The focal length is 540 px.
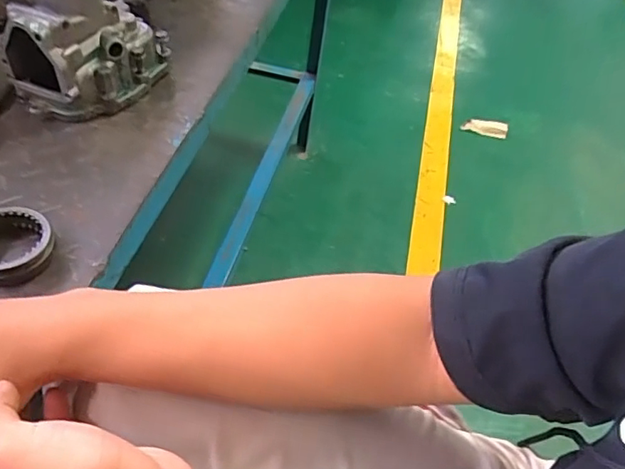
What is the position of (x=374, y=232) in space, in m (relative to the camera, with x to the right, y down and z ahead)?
(0.170, -0.005, 1.523)

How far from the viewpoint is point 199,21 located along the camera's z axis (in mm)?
784

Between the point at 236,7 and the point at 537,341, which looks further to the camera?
the point at 236,7

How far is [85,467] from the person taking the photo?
228mm

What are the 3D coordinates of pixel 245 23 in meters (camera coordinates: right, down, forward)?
(-0.098, -0.305, 0.795)

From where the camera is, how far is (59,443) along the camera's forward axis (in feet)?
0.76

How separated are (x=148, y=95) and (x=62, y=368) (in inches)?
16.18

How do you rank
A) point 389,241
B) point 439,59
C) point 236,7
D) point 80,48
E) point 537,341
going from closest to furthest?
1. point 537,341
2. point 80,48
3. point 236,7
4. point 389,241
5. point 439,59

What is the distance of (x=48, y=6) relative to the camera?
556mm

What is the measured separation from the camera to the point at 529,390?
1.058 ft

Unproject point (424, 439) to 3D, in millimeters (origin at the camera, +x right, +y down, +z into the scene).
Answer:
(84, 154, 405)

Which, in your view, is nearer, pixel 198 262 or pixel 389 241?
pixel 198 262

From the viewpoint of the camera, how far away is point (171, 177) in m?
0.56

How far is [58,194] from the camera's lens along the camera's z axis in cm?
50.6

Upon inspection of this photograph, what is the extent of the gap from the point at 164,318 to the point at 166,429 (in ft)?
0.23

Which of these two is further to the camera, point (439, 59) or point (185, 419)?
point (439, 59)

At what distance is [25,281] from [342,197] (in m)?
1.20

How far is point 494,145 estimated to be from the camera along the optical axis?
1885 mm

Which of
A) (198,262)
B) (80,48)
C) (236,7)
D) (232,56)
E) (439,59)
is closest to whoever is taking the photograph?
(80,48)

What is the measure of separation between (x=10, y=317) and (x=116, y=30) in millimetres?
398

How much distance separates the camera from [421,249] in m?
1.48

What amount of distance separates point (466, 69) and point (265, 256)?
56.36 inches

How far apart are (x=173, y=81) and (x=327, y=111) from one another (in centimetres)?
124.2
